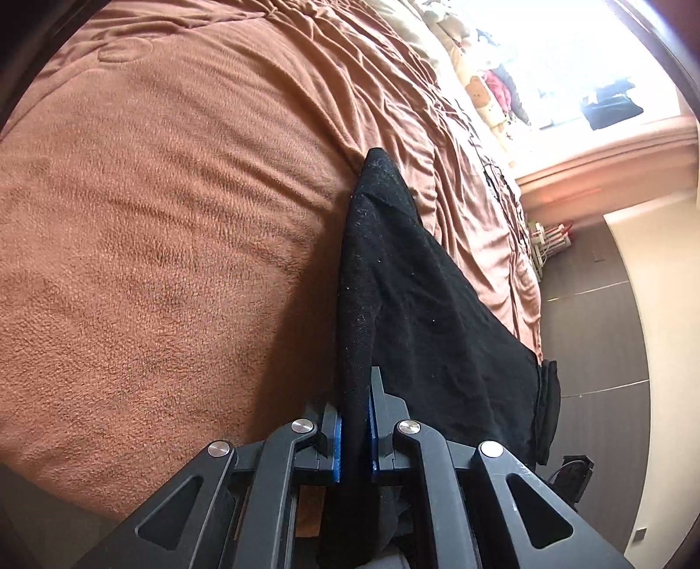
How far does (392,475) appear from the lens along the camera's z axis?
67mm

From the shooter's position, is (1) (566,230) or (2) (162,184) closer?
(2) (162,184)

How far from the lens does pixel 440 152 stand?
46.3 centimetres

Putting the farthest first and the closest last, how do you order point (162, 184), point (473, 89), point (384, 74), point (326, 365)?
point (473, 89) > point (384, 74) > point (326, 365) > point (162, 184)

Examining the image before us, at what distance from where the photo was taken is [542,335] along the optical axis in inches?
57.68

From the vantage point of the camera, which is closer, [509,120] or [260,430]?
[260,430]

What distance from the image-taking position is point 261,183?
16.7 centimetres

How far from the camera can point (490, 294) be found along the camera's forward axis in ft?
1.583

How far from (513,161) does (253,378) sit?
71.42 inches

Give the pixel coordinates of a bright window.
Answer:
(546, 52)

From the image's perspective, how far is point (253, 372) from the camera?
13.7 cm

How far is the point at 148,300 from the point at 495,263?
0.637m

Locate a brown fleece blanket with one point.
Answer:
(153, 218)

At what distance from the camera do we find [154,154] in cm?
11.1

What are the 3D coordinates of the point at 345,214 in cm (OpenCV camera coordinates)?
(-0.5, -7.6, 21.9)

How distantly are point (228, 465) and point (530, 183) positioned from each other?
186.3cm

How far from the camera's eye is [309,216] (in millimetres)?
191

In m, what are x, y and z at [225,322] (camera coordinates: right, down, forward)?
(-0.067, 0.010, 0.132)

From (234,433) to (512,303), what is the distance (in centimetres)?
69.5
